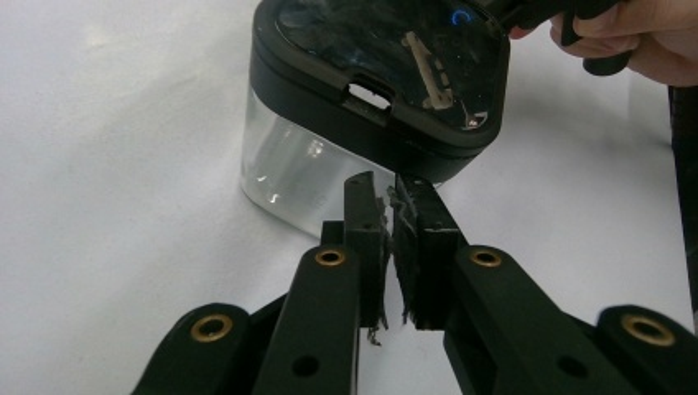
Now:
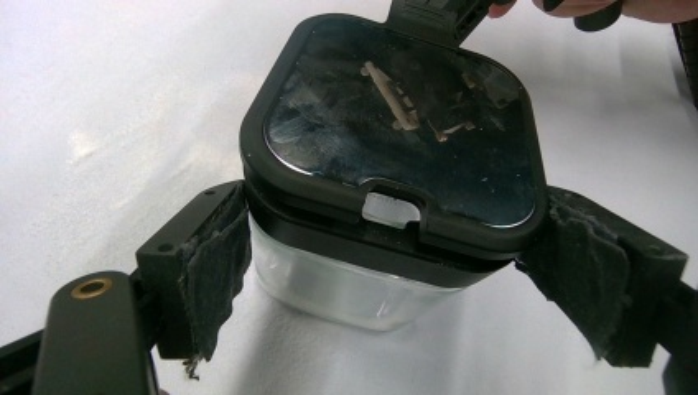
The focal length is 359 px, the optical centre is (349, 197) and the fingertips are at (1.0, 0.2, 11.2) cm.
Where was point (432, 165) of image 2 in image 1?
[409, 71]
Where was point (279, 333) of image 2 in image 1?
[249, 235]
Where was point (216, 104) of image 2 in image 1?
[229, 32]
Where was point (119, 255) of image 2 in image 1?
[113, 137]
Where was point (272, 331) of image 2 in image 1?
[243, 232]
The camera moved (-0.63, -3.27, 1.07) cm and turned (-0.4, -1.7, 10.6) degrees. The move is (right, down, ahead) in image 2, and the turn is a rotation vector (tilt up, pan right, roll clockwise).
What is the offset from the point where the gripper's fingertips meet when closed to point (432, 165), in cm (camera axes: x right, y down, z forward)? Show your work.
Match in image 1: (409, 71)
Lens distortion: small
Corrected for the turn = (409, 71) rotated by (0.4, 1.7, -10.6) degrees = (395, 58)
Disparity in y = 58 - 165 = -107 px
Pixels from centre = 58 - 197 = -139 px
Depth = (focal length * move down - pixels from centre * move ahead) / disparity = (359 * (-3.27) - (-139) * 1.07) / (-107) = (-1173.93 - (-148.73)) / (-107) = -1025.2 / (-107) = 9.6 cm
Right of the camera = (x - centre x) * depth / focal length = (432 - 349) * 9.6 / 359 = 2.2 cm
Down from the camera = (y - centre y) * depth / focal length = (165 - 197) * 9.6 / 359 = -0.9 cm
Offset = (right, down, depth) - fingertips = (2.2, -0.9, 9.6) - (1.0, 0.2, 11.2) = (1.2, -1.1, -1.6) cm
Would closing now pinch that exact spot? maybe
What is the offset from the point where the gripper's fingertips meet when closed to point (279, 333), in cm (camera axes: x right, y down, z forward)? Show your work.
Match in image 1: (249, 235)
Lens distortion: small
Corrected for the turn = (249, 235) rotated by (0.4, 1.7, -10.6) degrees = (269, 249)
Disparity in y = 249 - 333 = -84 px
Pixels from centre = 249 - 197 = 52 px
Depth = (focal length * move down - pixels from centre * move ahead) / disparity = (359 * (-3.27) - 52 * 1.07) / (-84) = (-1173.93 - 55.64) / (-84) = -1229.57 / (-84) = 14.6 cm
Right of the camera = (x - centre x) * depth / focal length = (279 - 349) * 14.6 / 359 = -2.8 cm
Down from the camera = (y - centre y) * depth / focal length = (333 - 197) * 14.6 / 359 = 5.5 cm
Offset = (right, down, depth) - fingertips = (-2.8, 5.5, 14.6) - (1.0, 0.2, 11.2) = (-3.8, 5.3, 3.4) cm
Would closing now pinch that exact spot? no
